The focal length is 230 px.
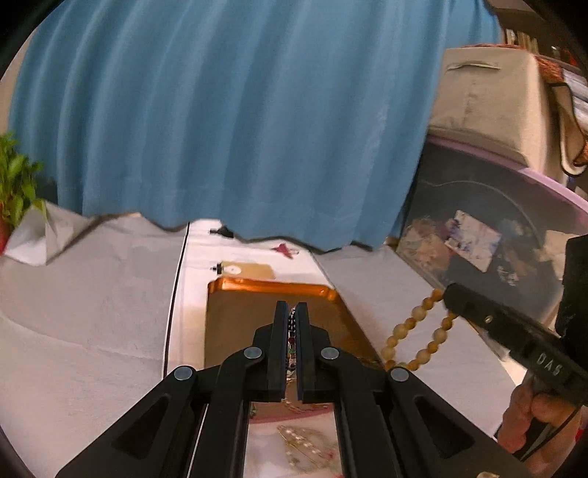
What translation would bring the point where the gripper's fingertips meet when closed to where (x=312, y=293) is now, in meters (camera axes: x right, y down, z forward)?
(0.042, 0.054, 0.316)

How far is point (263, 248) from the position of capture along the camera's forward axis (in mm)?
562

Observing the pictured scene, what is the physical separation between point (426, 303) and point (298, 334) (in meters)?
0.110

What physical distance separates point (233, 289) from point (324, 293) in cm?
18.1

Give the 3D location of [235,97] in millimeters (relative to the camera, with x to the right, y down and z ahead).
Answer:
(-132, -350, 423)

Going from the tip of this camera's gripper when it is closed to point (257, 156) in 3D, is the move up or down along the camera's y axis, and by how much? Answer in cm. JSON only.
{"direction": "up", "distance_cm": 23.4}

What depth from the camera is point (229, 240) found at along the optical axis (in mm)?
556

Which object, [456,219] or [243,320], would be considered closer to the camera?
[243,320]

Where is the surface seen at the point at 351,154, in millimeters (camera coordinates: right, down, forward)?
(137, -219, 478)

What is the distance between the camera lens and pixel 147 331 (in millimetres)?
260

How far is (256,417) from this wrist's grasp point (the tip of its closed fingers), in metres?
0.172

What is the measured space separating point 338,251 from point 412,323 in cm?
51.4

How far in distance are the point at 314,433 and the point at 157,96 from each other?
67.0cm

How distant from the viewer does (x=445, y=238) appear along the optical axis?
1.822ft

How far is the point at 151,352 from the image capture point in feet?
0.767

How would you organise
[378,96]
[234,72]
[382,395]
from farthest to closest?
[378,96] > [234,72] > [382,395]

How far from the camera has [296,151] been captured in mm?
482

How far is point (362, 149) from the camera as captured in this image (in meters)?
0.477

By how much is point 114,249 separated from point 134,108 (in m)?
0.331

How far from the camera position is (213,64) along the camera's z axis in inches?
13.58

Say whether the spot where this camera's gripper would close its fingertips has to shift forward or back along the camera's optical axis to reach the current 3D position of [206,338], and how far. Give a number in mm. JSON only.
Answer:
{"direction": "forward", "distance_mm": 155}

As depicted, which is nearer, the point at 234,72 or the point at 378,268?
the point at 234,72

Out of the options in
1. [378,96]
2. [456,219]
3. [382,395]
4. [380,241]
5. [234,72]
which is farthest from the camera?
[380,241]

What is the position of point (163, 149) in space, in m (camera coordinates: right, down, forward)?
(-0.286, -0.221, 0.408)

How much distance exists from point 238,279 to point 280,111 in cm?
35.1

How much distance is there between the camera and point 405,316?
44.3cm

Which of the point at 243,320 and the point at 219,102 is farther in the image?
the point at 219,102
